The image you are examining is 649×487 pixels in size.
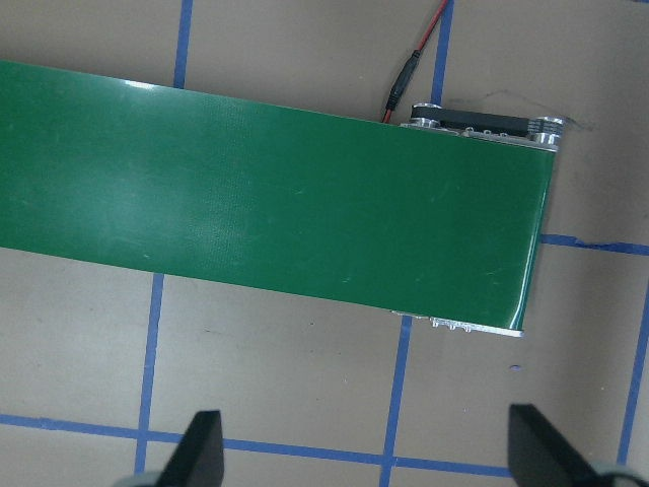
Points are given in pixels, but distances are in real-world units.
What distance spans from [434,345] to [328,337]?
0.11m

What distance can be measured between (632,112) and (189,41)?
1.410ft

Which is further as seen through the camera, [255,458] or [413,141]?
[255,458]

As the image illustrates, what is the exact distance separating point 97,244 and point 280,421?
0.24 metres

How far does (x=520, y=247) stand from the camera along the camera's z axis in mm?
392

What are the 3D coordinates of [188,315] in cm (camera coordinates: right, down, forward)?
(-13.9, 7.3, 45.6)

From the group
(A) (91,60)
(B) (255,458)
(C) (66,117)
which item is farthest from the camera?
(B) (255,458)

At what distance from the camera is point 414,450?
47.1cm

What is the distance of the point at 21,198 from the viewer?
0.39 meters

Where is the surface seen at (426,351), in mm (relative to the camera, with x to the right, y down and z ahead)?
(95, 110, 464)

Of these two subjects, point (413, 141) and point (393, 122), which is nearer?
point (413, 141)

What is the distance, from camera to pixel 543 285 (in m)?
0.46

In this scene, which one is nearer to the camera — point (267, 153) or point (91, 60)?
point (267, 153)

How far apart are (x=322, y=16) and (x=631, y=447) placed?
528 millimetres

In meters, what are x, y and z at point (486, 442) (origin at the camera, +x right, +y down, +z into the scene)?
(0.157, 0.204, 0.472)

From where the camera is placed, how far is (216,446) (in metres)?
0.14

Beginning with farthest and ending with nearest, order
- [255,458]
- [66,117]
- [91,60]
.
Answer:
[255,458], [91,60], [66,117]

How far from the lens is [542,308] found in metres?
0.46

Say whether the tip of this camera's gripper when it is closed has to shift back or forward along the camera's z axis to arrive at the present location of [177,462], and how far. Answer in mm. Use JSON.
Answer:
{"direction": "back", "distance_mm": 45}

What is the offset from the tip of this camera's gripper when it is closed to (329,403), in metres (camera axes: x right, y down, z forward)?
(-0.012, 0.102, 0.306)

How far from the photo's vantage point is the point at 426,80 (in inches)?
17.55

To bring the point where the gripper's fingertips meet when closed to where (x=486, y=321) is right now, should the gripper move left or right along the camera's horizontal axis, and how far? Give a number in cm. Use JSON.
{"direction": "right", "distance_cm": 12.1}

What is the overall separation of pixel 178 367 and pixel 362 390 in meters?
0.18

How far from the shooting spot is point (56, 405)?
1.510 ft

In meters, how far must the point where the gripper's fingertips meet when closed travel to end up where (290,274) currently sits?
0.24

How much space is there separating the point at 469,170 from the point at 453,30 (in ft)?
0.50

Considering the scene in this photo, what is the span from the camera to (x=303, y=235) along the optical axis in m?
0.39
